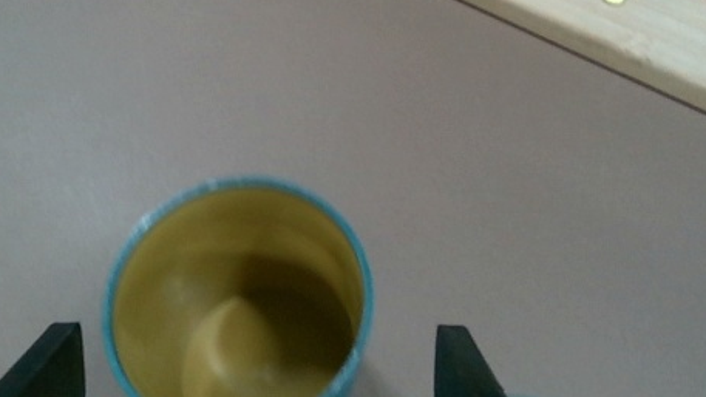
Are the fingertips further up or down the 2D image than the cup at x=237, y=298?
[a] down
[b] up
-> a
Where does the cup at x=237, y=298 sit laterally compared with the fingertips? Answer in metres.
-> 0.016 m left
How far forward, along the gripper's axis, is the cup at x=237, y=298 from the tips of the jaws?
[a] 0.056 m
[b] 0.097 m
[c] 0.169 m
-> b
